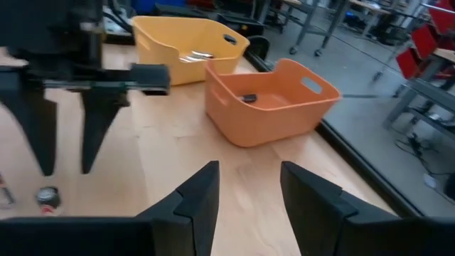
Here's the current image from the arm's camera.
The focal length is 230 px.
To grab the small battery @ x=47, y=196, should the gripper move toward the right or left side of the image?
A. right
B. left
B
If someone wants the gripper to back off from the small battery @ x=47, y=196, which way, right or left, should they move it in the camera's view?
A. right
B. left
A
